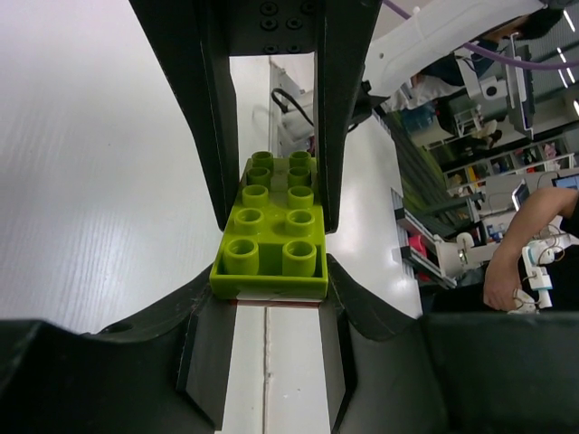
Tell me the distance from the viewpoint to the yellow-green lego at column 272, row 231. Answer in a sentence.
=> I'd estimate 10.8 cm.
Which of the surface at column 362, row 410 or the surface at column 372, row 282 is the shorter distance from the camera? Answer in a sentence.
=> That's the surface at column 362, row 410.
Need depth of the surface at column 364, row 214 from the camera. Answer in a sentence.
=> It's 75.6 cm away.
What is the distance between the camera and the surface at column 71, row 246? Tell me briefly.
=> Estimated at 26.3 cm.
